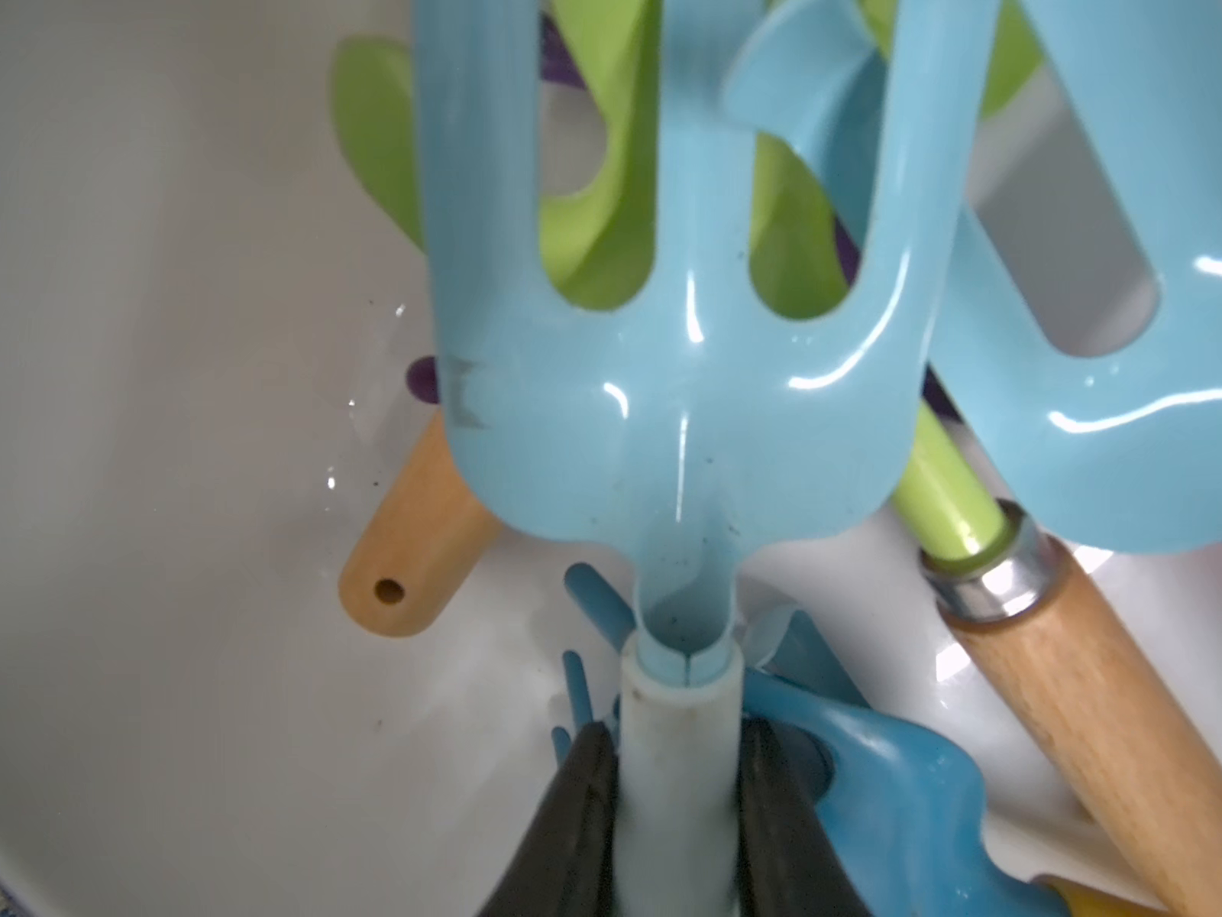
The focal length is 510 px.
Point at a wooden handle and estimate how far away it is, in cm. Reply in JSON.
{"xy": [431, 529], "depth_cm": 9.8}
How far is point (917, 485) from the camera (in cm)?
8.0
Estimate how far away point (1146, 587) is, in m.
0.098
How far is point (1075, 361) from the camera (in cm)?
6.8
